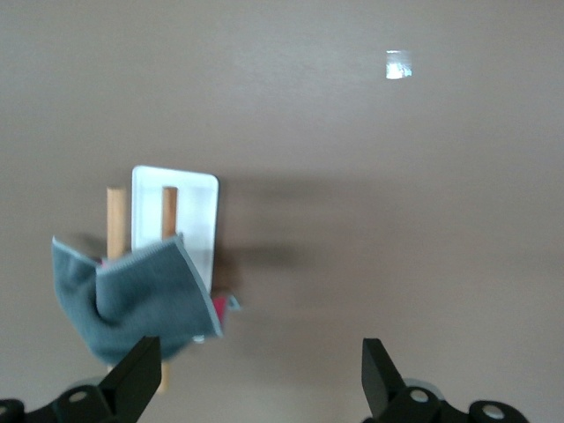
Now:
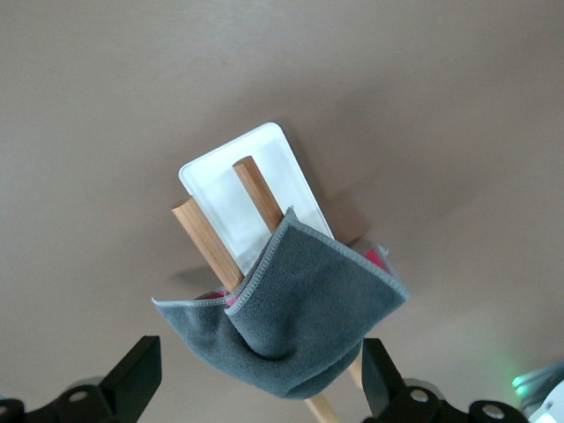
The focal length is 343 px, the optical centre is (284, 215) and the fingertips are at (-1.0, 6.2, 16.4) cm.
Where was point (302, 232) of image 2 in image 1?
[179, 252]
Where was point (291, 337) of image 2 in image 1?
[127, 312]
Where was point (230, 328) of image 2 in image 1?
[92, 286]
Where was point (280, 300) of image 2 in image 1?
[136, 285]
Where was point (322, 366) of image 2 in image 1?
[133, 344]
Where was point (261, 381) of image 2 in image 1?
[87, 330]
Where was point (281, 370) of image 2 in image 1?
[105, 331]
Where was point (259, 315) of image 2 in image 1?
[116, 285]
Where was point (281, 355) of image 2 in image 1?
[112, 321]
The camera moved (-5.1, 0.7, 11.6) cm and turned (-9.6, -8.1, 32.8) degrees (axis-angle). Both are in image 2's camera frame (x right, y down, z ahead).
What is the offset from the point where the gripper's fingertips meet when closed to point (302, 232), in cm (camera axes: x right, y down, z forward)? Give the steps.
In image 1: (179, 252)
Lens distortion: small
With the camera's turn undone = (179, 252) rotated by (9.6, 8.1, -32.8) degrees = (248, 233)
Disparity in x = 248 - 302 = -54 px
Pixels from centre = 248 - 284 = -36 px
Depth = (focal length * move right - pixels from centre * move ahead) / disparity = (343 * (-5.1) - (-36) * 11.6) / (-54) = (-1749.3 - (-417.6)) / (-54) = -1331.7 / (-54) = 24.7 cm
Right of the camera = (x - centre x) * depth / focal length = (302 - 284) * 24.7 / 343 = 1.3 cm
Down from the camera = (y - centre y) * depth / focal length = (232 - 215) * 24.7 / 343 = 1.2 cm
From the fingertips = (right, down, depth) - fingertips = (1.3, 1.2, 24.7) - (-1.0, 6.2, 16.4) = (2.3, -5.0, 8.3) cm
Between the fingers? no
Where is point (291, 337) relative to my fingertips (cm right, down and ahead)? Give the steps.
In image 1: (127, 312)
Lens distortion: small
With the camera's turn undone = (127, 312) rotated by (9.6, 8.1, -32.8) degrees = (240, 302)
Disparity in x = 240 - 291 = -51 px
Pixels from centre = 240 - 284 = -44 px
Depth = (focal length * move right - pixels from centre * move ahead) / disparity = (343 * (-5.1) - (-44) * 11.6) / (-51) = (-1749.3 - (-510.4)) / (-51) = -1238.9 / (-51) = 24.3 cm
Right of the camera = (x - centre x) * depth / focal length = (291 - 284) * 24.3 / 343 = 0.5 cm
Down from the camera = (y - centre y) * depth / focal length = (337 - 215) * 24.3 / 343 = 8.6 cm
From the fingertips = (right, down, depth) - fingertips = (0.5, 8.6, 24.3) - (-1.0, 6.2, 16.4) = (1.5, 2.4, 7.9) cm
Between the fingers? no
